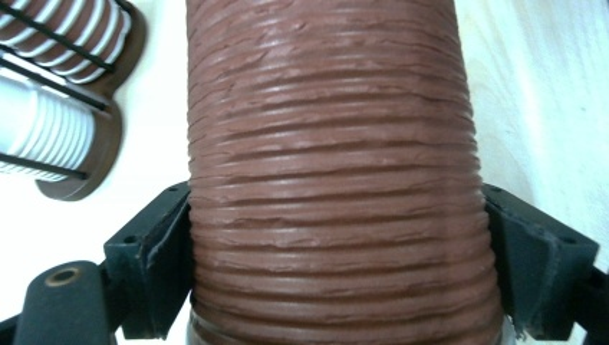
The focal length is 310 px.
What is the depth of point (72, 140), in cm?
25.5
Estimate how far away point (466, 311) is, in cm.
5.7
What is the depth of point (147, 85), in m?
0.282
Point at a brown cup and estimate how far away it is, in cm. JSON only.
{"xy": [333, 178], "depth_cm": 5.4}
